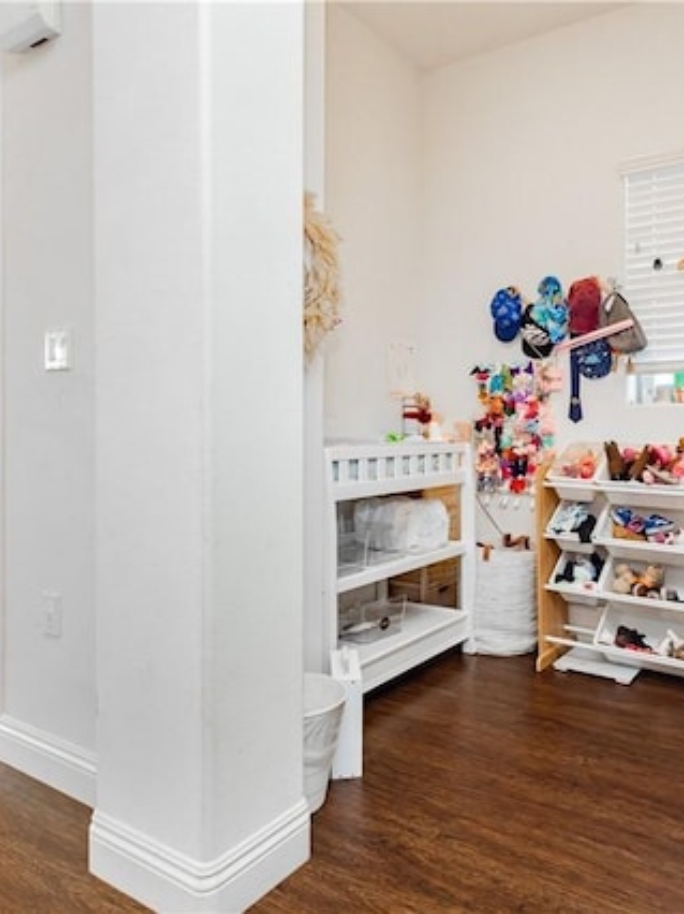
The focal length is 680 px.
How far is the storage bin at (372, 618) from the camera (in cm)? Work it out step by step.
Opposite edges: (339, 626), (404, 615)
Actual size ≈ 26.8 cm
Size in the image = √((404 - 339)² + (626 - 615)²) = 66 px
Depth = focal length × actual size / size in the image = 680 × 26.8 / 66 = 276.1 cm
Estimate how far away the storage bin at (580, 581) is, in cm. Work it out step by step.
Opposite edges: (551, 578), (601, 578)
Actual size ≈ 21.3 cm
Size in the image = 601 - 551 = 50 px
Depth = focal length × actual size / size in the image = 680 × 21.3 / 50 = 289.7 cm
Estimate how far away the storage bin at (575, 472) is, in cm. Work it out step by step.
Opposite edges: (577, 443), (577, 500)
Actual size ≈ 25.1 cm
Size in the image = 500 - 443 = 57 px
Depth = focal length × actual size / size in the image = 680 × 25.1 / 57 = 299.4 cm
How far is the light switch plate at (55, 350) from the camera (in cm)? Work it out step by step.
Opposite edges: (57, 328), (57, 371)
Actual size ≈ 11.7 cm
Size in the image = 371 - 328 = 43 px
Depth = focal length × actual size / size in the image = 680 × 11.7 / 43 = 185.0 cm
